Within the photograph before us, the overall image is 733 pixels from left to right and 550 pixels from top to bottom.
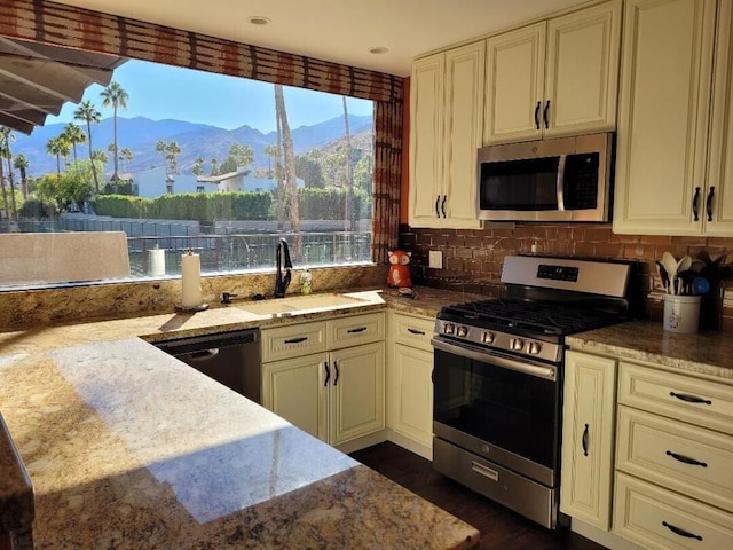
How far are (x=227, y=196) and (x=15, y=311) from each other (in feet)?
4.35

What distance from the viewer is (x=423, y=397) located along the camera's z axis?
3.16 m

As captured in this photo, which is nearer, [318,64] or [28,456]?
[28,456]

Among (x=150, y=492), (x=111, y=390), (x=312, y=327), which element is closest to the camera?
(x=150, y=492)

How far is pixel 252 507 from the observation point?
0.97 meters

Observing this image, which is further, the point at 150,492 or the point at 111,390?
the point at 111,390

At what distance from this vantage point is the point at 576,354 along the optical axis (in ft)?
7.70

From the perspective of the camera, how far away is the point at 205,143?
133 inches

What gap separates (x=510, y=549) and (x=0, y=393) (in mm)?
2030

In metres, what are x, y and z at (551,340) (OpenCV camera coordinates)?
(0.79, 0.28, 2.39)

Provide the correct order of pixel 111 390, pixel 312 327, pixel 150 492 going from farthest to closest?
pixel 312 327, pixel 111 390, pixel 150 492

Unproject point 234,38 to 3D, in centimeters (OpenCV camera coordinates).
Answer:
(-73, -131, 309)

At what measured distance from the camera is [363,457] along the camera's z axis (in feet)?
10.7

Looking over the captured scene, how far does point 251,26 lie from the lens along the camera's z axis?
289 cm

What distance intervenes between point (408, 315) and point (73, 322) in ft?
5.69

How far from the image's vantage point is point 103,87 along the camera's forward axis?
9.49ft

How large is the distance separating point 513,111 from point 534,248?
78 cm

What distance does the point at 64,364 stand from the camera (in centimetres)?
191

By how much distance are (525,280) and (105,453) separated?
8.01ft

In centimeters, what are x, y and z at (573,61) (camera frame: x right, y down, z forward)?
(99, -102, 266)

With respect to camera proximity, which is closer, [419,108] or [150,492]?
[150,492]

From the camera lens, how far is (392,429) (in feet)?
11.2

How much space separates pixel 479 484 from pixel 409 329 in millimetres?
899
